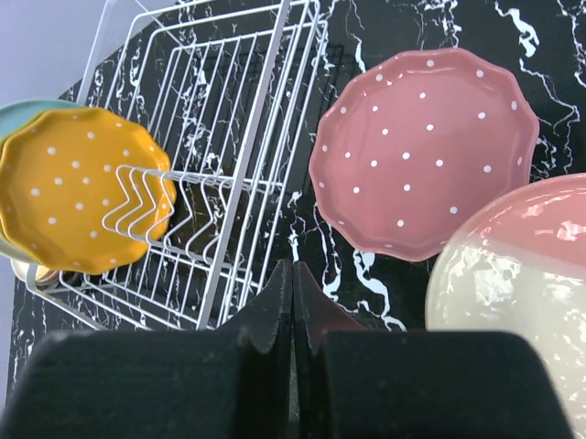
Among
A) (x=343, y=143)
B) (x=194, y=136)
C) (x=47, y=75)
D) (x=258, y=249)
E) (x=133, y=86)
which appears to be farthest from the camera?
(x=47, y=75)

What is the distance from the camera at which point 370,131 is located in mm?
357

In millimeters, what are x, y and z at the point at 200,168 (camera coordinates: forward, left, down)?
(486, 130, -74)

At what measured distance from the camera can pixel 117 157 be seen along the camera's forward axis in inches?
17.23

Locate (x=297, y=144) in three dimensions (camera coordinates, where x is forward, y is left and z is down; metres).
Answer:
(0.413, -0.001, -0.091)

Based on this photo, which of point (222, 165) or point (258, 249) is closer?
point (258, 249)

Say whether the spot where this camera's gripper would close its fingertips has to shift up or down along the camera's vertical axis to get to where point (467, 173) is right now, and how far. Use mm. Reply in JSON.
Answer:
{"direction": "up", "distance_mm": 62}

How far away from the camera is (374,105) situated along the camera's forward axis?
359 millimetres

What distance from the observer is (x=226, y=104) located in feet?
1.59

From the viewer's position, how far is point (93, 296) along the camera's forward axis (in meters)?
0.56

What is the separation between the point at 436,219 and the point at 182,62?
18.02 inches

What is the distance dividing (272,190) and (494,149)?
0.23 meters

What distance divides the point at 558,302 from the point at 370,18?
1.095 ft

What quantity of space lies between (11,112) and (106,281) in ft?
0.84

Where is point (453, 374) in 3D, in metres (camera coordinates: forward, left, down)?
(0.031, -0.014, 0.013)

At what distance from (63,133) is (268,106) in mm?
235

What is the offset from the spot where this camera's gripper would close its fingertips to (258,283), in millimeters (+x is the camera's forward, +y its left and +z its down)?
(255, 41, 48)

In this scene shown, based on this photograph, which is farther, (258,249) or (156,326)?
(156,326)

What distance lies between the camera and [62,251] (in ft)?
1.35

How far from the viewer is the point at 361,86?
1.193ft

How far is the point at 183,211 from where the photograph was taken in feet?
1.60

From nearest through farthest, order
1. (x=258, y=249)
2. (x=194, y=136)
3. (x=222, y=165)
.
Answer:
(x=258, y=249)
(x=222, y=165)
(x=194, y=136)

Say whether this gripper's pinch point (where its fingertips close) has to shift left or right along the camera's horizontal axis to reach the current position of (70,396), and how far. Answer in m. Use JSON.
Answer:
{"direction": "left", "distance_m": 0.018}

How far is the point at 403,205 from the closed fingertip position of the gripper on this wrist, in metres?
0.21

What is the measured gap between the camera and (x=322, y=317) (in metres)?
0.09

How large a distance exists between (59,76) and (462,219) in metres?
0.78

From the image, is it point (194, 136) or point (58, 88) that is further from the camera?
point (58, 88)
